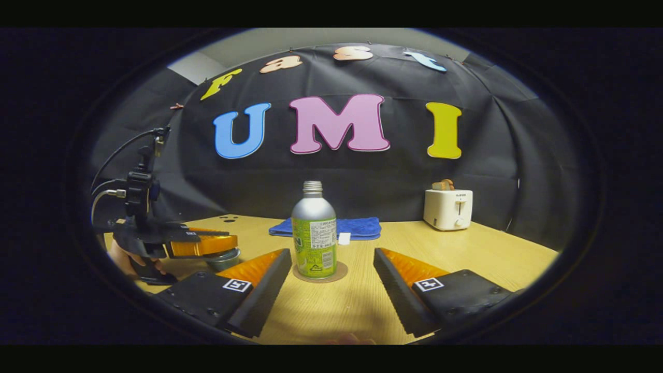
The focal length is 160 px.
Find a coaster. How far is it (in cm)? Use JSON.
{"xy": [342, 268], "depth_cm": 28.3}
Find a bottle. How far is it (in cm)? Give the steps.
Position in the image: (314, 214)
Edge pixels: (292, 230), (335, 228)
Apparent size = sqrt((335 - 292)**2 + (230 - 228)**2) = 43 px
Actual size ~ 6.6 cm
Depth = focal length * actual size / apparent size = 160 * 6.6 / 43 = 24.6 cm
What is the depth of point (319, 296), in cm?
19.2
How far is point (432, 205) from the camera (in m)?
0.491
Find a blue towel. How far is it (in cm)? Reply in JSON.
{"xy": [364, 228], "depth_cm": 48.6}
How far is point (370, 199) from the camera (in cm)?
60.9
